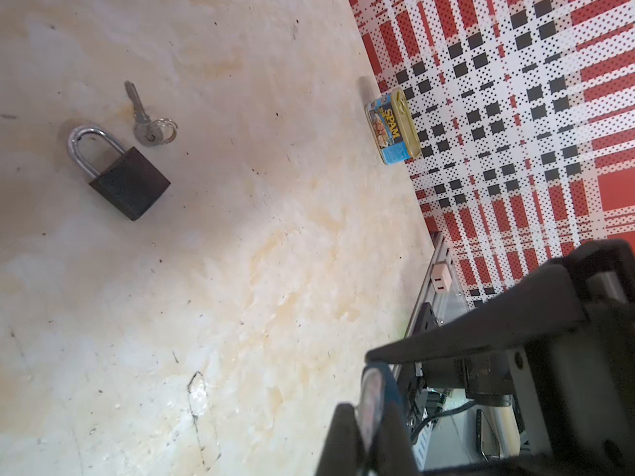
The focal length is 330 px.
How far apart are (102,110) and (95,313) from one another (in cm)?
11.1

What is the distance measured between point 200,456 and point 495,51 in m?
0.621

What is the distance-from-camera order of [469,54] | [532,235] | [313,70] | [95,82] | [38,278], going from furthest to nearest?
[532,235]
[469,54]
[313,70]
[95,82]
[38,278]

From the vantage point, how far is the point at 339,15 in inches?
19.16

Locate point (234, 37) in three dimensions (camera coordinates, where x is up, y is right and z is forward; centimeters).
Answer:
(16.9, -7.2, 31.1)

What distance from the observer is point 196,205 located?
0.827 ft

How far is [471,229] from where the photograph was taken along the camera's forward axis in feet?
2.177

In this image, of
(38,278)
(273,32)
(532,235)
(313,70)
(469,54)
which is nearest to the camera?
(38,278)

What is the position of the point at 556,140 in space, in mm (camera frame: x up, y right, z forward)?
(159, 412, 515)

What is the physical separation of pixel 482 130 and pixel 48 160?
597mm

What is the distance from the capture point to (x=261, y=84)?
0.329 m

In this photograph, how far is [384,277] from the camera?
1.493 feet

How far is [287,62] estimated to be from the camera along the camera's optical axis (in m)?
0.366

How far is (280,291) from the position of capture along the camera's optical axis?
0.299 metres

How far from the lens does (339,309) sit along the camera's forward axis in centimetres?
36.1

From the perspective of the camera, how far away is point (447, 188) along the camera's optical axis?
0.648 meters

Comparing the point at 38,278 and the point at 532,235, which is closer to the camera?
the point at 38,278

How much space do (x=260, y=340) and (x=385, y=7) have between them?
1.825ft

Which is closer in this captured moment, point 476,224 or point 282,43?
point 282,43

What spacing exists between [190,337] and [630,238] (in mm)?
716

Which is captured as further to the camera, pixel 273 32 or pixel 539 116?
pixel 539 116

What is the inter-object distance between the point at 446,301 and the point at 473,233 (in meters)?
0.154

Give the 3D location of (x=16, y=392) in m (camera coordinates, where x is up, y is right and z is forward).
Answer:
(-0.064, -0.131, 0.168)
